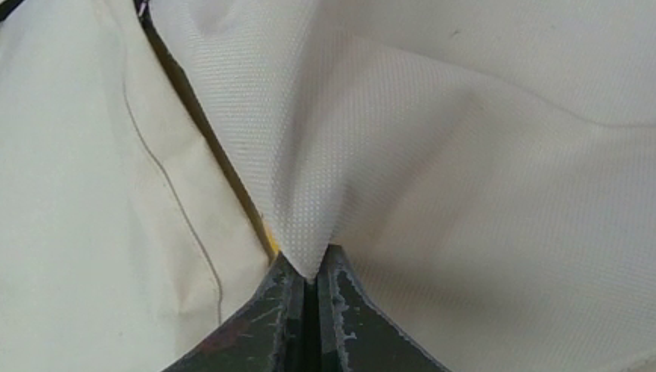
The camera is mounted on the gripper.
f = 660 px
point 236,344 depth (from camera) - 8.9cm.
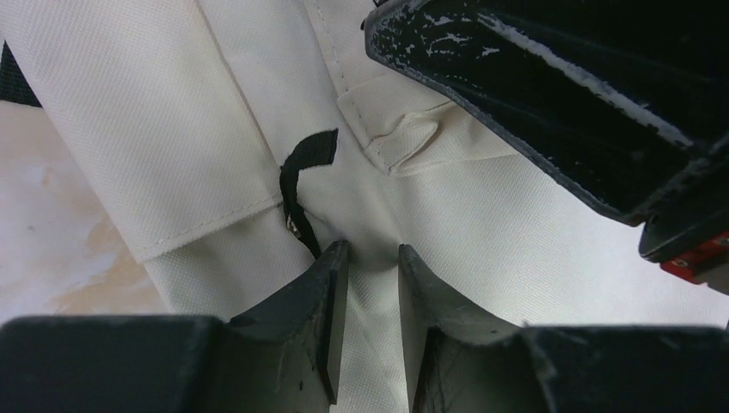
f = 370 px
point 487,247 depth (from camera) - 14.5cm.
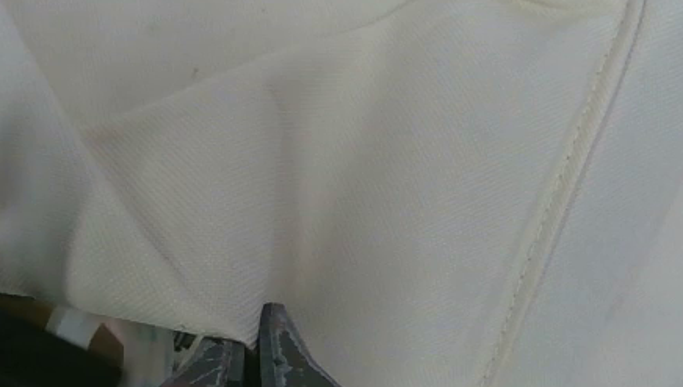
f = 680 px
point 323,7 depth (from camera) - 19.9cm.
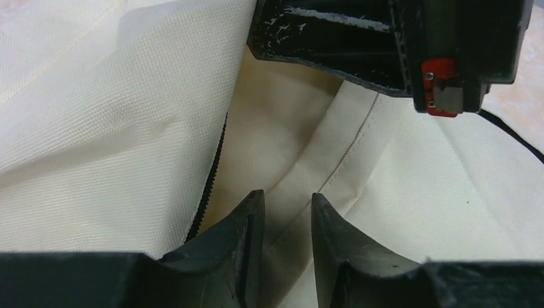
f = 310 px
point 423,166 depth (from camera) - 18.9cm.
